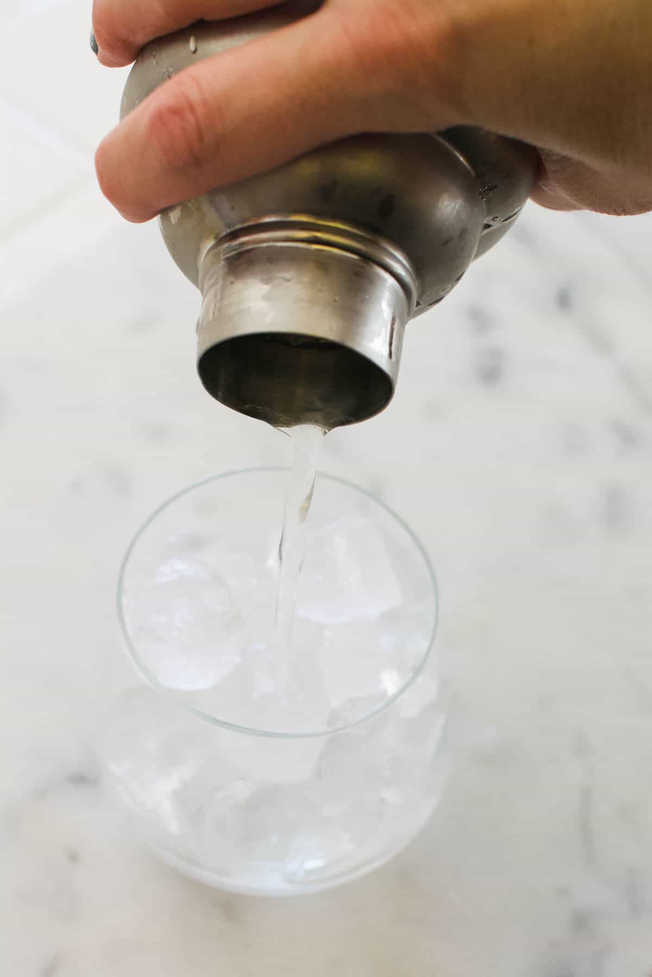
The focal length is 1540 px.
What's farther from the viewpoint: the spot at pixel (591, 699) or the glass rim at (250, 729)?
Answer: the spot at pixel (591, 699)
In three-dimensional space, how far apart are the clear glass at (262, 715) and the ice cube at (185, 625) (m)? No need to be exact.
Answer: roughly 0.03m
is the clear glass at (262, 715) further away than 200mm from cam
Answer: yep
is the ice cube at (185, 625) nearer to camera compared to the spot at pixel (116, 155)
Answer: nope
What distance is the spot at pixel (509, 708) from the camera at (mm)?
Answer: roughly 440mm
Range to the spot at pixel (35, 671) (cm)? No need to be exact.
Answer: roughly 43cm
